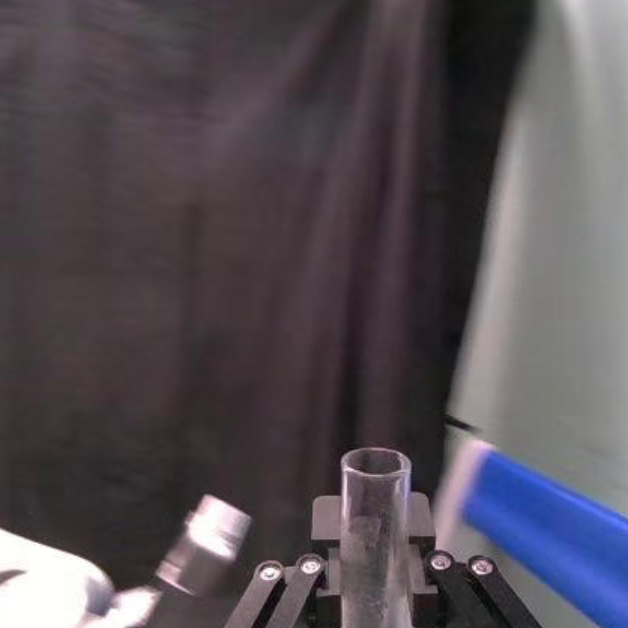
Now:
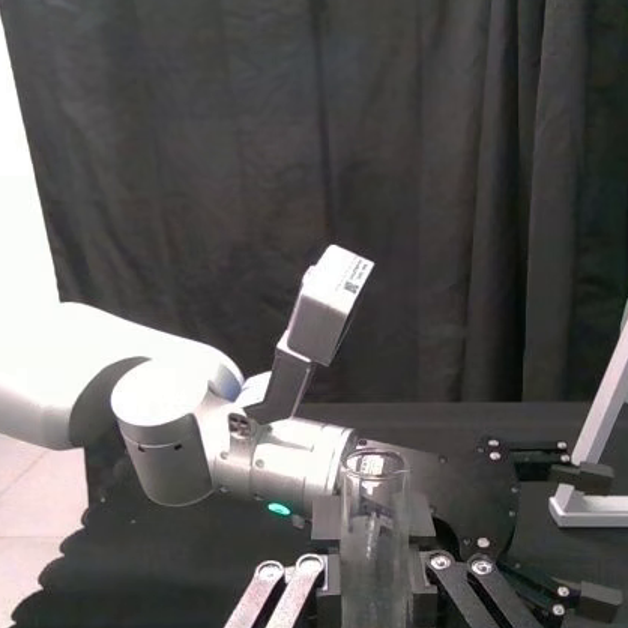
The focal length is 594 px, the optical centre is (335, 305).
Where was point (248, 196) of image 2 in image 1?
[104, 369]
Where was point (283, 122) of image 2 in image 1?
[148, 306]
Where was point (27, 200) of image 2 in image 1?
out of view
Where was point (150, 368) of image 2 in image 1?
[25, 583]
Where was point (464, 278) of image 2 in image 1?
[304, 465]
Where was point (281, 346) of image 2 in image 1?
[168, 580]
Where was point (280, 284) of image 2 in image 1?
[123, 462]
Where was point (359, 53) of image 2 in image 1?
[226, 256]
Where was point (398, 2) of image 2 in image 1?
[264, 220]
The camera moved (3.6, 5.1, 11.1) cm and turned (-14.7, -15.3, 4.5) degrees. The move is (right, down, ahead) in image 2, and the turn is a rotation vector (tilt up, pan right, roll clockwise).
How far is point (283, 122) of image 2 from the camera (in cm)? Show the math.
Same point in image 1: (148, 306)
Lens distortion: small
With the camera's turn undone = (148, 306) rotated by (14.7, 15.3, -4.5) degrees = (305, 162)
Disparity in y = 162 - 122 = 40 px
Pixels from centre = 162 - 305 = -143 px
Depth = (focal length * move down - pixels from centre * move ahead) / disparity = (594 * 5.1 - (-143) * 11.1) / 40 = (3029.4 - (-1587.3)) / 40 = 4616.7 / 40 = 115.4 cm
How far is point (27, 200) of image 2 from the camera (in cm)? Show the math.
Same point in image 1: out of view, so can't triangulate
Estimated depth ≈ 191.9 cm
